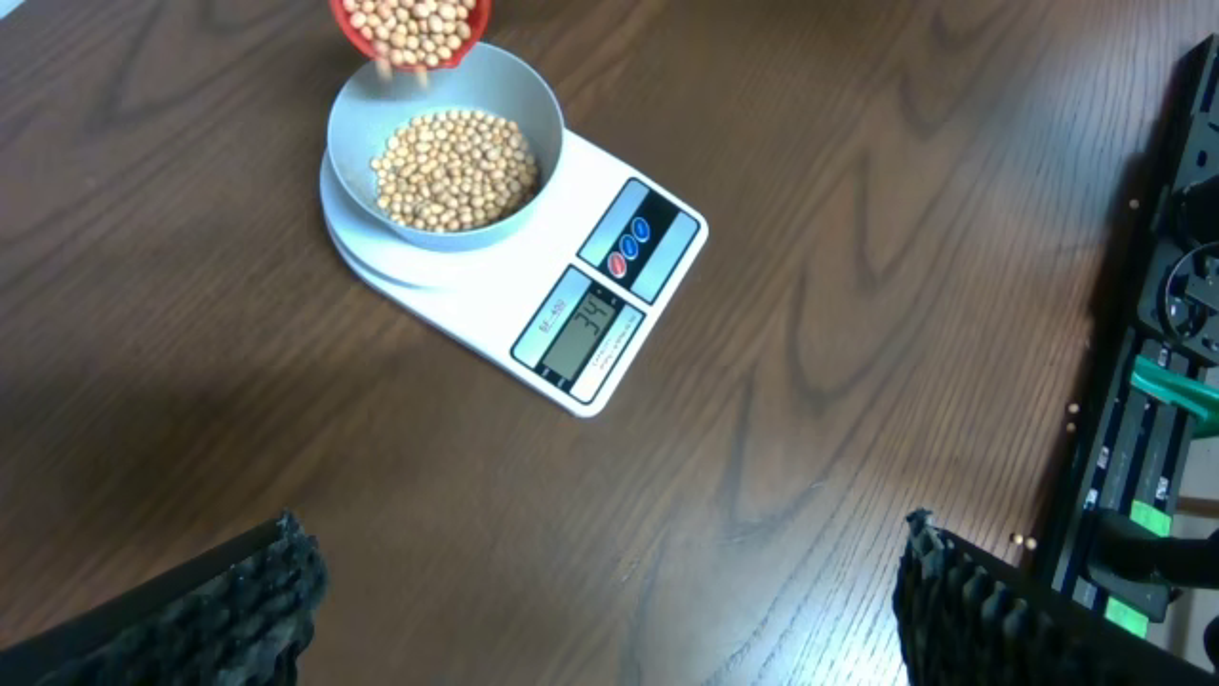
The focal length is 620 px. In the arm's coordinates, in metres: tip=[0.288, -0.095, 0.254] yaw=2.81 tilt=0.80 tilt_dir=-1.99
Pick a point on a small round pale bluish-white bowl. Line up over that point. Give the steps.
Small round pale bluish-white bowl: pixel (539, 117)
Where the gripper would land: (566, 562)
Error right in the image ≈ -0.025 m
Error up in the image ≈ 0.233 m
Image right, in the arm's axes = (cos(yaw), sin(yaw)) = (cos(2.81), sin(2.81)) = (-0.946, 0.326)
Image up, in the arm's axes = (-sin(yaw), cos(yaw)) = (-0.326, -0.946)
Move = error right * image right + error up * image up = -0.025 * (-0.946, 0.326) + 0.233 * (-0.326, -0.946) = (-0.052, -0.229) m
Target = tip + move = (0.288, -0.095) + (-0.052, -0.229) = (0.236, -0.324) m
Length of the move = sqrt((-0.052)^2 + (-0.229)^2) = 0.235 m
Lined up before the move (within 0.02 m)? 0.235 >= 0.02, so no
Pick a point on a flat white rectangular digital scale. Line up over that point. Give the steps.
Flat white rectangular digital scale: pixel (629, 286)
Where the gripper would land: (566, 562)
Error right in the image ≈ 0.032 m
Error up in the image ≈ 0.158 m
Image right, in the arm's axes = (cos(yaw), sin(yaw)) = (cos(2.81), sin(2.81)) = (-0.946, 0.326)
Image up, in the arm's axes = (-sin(yaw), cos(yaw)) = (-0.326, -0.946)
Move = error right * image right + error up * image up = 0.032 * (-0.946, 0.326) + 0.158 * (-0.326, -0.946) = (-0.082, -0.139) m
Target = tip + move = (0.288, -0.095) + (-0.082, -0.139) = (0.206, -0.234) m
Length of the move = sqrt((-0.082)^2 + (-0.139)^2) = 0.161 m
Lined up before the move (within 0.02 m)? 0.161 >= 0.02, so no
